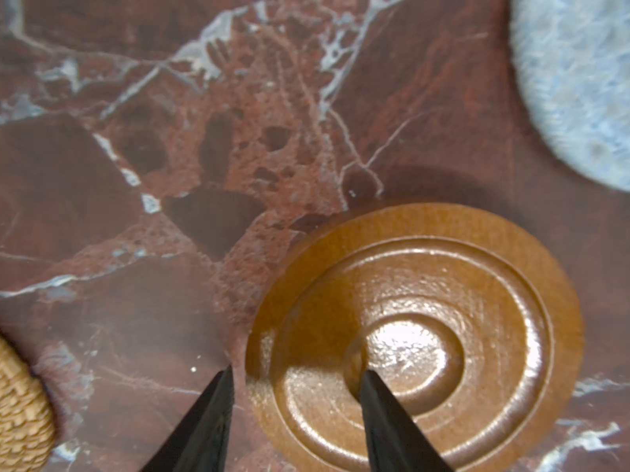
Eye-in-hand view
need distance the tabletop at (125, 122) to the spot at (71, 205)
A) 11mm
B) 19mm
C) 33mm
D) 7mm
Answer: C) 33mm
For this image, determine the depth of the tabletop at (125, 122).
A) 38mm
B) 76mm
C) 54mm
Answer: B) 76mm
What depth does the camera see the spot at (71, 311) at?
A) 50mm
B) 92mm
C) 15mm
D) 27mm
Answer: B) 92mm
